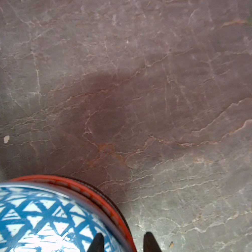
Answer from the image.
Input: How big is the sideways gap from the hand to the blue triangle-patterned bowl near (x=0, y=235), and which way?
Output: 3.0 inches to the left, approximately.
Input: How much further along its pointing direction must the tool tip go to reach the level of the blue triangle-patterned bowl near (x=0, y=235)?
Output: Roughly 0.5 inches ahead of the tips.
